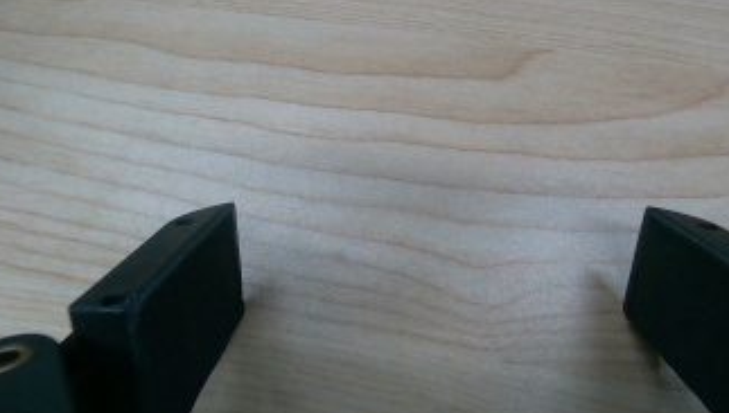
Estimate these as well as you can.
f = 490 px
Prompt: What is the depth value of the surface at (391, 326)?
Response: approx. 0.105 meters

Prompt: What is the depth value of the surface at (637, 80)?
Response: approx. 0.130 meters

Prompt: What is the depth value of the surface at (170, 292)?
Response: approx. 0.068 meters

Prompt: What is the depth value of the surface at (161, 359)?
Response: approx. 0.066 meters

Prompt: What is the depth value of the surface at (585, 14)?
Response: approx. 0.141 meters

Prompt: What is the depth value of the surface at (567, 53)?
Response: approx. 0.135 meters

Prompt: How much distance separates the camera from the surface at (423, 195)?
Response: approx. 0.118 meters

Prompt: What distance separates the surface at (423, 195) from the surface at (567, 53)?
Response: approx. 0.061 meters

